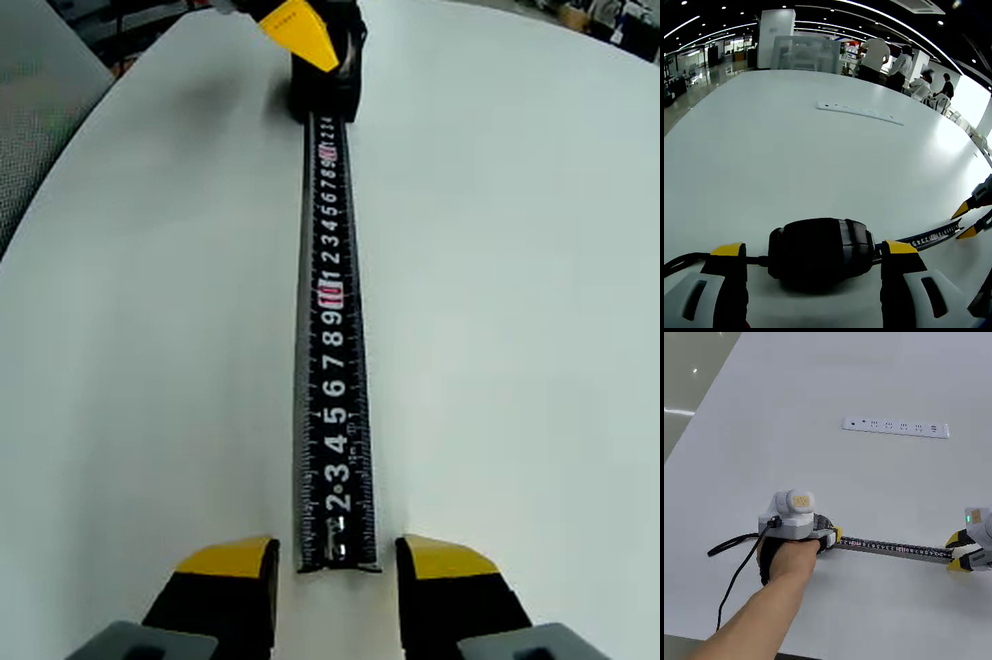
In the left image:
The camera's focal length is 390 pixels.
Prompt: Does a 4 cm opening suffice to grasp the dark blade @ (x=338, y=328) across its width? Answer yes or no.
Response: Yes.

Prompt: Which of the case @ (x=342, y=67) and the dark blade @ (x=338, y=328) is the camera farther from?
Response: The case, I'd say.

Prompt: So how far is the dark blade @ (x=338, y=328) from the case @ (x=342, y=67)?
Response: That's roughly 17.5 cm.

